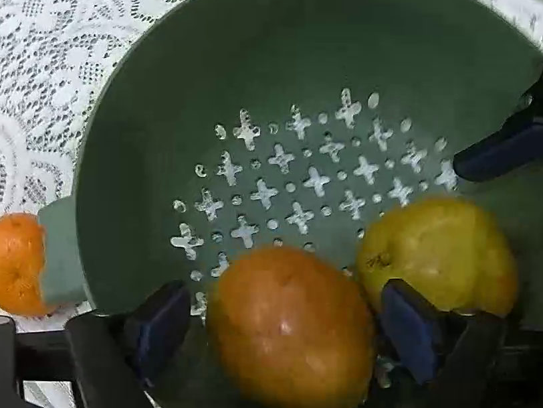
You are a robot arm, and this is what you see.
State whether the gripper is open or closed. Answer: The gripper is open.
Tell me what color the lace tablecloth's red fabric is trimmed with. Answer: The lace tablecloth is white, not red.
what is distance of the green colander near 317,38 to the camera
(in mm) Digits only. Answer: 226
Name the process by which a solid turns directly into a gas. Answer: A solid turning directly into a gas is called sublimation.
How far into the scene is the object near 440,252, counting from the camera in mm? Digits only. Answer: 180
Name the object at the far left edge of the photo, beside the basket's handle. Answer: It is a small round orange fruit that looks like a mandarin.
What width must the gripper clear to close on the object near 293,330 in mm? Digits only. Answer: 62
